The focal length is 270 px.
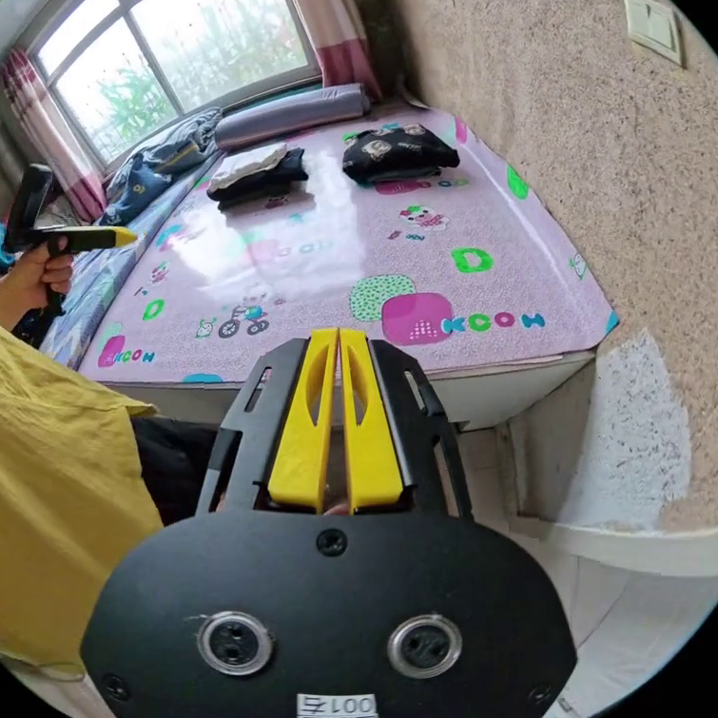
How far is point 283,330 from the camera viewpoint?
17.07 inches

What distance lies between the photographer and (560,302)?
382mm

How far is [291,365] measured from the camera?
0.09 m

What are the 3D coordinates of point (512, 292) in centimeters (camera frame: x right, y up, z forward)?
(26.3, 10.6, 40.9)

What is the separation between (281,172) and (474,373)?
29.48 inches

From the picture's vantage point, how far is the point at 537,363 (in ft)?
1.15

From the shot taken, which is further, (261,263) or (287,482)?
(261,263)

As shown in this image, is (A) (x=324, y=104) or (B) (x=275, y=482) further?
(A) (x=324, y=104)

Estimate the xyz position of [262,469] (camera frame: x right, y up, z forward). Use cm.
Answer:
(-2.4, -2.9, 6.4)

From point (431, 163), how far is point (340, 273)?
1.560 ft

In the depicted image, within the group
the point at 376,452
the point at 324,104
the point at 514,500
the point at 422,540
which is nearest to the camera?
the point at 422,540

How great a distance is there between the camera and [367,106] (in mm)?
1026

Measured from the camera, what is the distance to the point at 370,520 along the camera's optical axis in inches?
2.04

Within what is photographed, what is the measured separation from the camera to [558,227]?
0.39m

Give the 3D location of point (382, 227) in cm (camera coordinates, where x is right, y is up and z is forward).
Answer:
(5.6, 28.3, 53.8)

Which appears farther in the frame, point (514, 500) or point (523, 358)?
point (514, 500)

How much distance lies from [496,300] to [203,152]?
5.378ft

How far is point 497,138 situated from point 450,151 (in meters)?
0.15

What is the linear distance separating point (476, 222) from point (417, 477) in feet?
1.99

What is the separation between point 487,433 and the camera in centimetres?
88.6

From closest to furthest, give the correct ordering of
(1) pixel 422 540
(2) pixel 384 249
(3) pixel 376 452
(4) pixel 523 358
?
(1) pixel 422 540, (3) pixel 376 452, (4) pixel 523 358, (2) pixel 384 249

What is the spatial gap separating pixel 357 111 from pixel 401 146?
32.19 inches

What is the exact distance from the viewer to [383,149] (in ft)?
2.00
